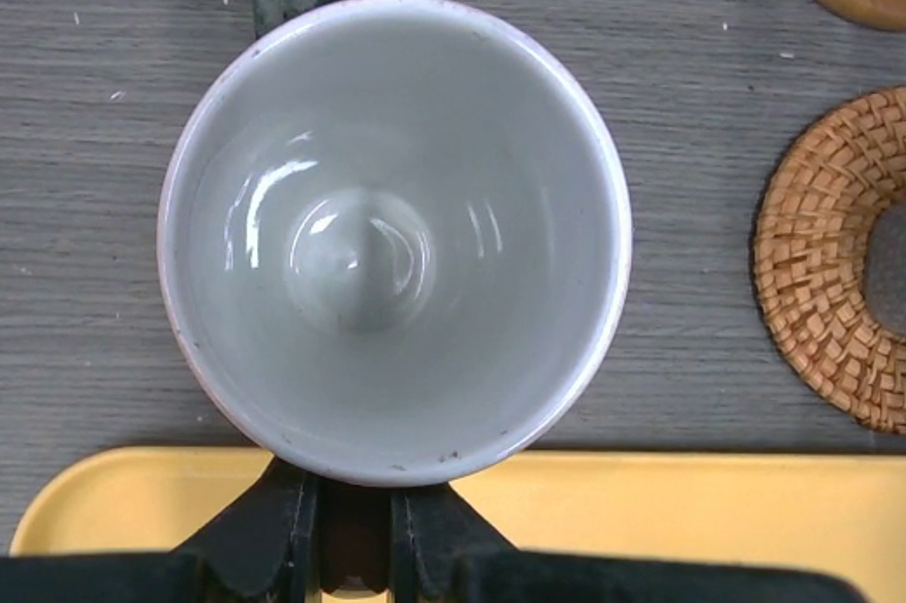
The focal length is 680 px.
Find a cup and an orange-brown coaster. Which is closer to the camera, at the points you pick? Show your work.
Cup: at (397, 205), depth ≈ 13.3 cm
Orange-brown coaster: at (849, 167), depth ≈ 20.4 cm
Comparison: 13.3 < 20.4
Answer: cup
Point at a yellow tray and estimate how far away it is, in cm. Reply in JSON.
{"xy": [837, 515], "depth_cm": 20.6}
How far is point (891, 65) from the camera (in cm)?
21.2
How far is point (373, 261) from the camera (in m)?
0.138
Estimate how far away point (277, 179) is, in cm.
11.9
